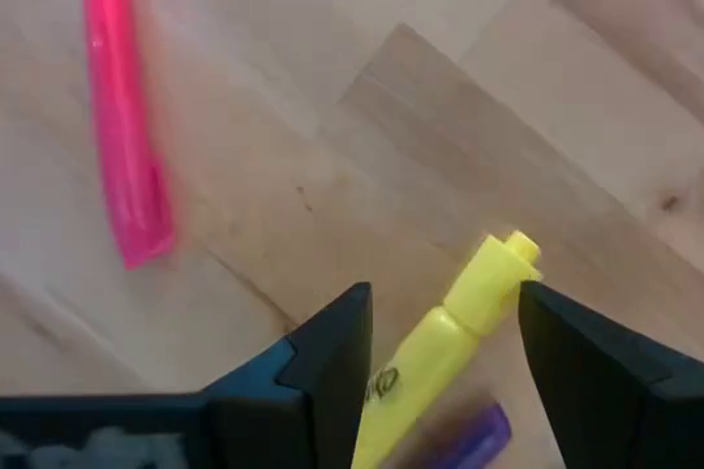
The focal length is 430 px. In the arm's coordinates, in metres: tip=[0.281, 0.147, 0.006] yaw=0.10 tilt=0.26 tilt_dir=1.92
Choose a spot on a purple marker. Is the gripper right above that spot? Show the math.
Purple marker: pixel (471, 437)
Where the gripper would land: (453, 291)
Offset right in the image ≈ 0.006 m
Offset up in the image ≈ -0.049 m
Image right, in the arm's axes = (cos(yaw), sin(yaw)) = (cos(0.10), sin(0.10)) = (0.995, 0.100)
Image up, in the arm's axes = (-sin(yaw), cos(yaw)) = (-0.100, 0.995)
Move = offset right × image right + offset up × image up = 0.006 × (0.995, 0.100) + (-0.049) × (-0.100, 0.995) = (0.011, -0.048) m
Goal = tip + move = (0.281, 0.147) + (0.011, -0.048) = (0.292, 0.099) m
Distance to move = √(0.011² + (-0.048)²) = 0.049 m
Lined up (within 0.02 m)? 0.049 ≥ 0.02, so no
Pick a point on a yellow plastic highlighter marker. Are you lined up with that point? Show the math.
Yellow plastic highlighter marker: pixel (447, 331)
Where the gripper would land: (453, 291)
Offset right in the image ≈ -0.002 m
Offset up in the image ≈ -0.011 m
Image right, in the arm's axes = (cos(yaw), sin(yaw)) = (cos(0.10), sin(0.10)) = (0.995, 0.100)
Image up, in the arm's axes = (-sin(yaw), cos(yaw)) = (-0.100, 0.995)
Move = offset right × image right + offset up × image up = -0.002 × (0.995, 0.100) + (-0.011) × (-0.100, 0.995) = (-0.001, -0.011) m
Goal = tip + move = (0.281, 0.147) + (-0.001, -0.011) = (0.280, 0.136) m
Distance to move = √((-0.001)² + (-0.011)²) = 0.011 m
Lined up (within 0.02 m)? 0.011 < 0.02, so yes
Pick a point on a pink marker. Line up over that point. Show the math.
Pink marker: pixel (125, 130)
Where the gripper would land: (453, 291)
Offset right in the image ≈ -0.093 m
Offset up in the image ≈ 0.045 m
Image right, in the arm's axes = (cos(yaw), sin(yaw)) = (cos(0.10), sin(0.10)) = (0.995, 0.100)
Image up, in the arm's axes = (-sin(yaw), cos(yaw)) = (-0.100, 0.995)
Move = offset right × image right + offset up × image up = -0.093 × (0.995, 0.100) + 0.045 × (-0.100, 0.995) = (-0.097, 0.035) m
Goal = tip + move = (0.281, 0.147) + (-0.097, 0.035) = (0.184, 0.182) m
Distance to move = √((-0.097)² + 0.035²) = 0.103 m
Lined up already (within 0.02 m)? 0.103 ≥ 0.02, so no
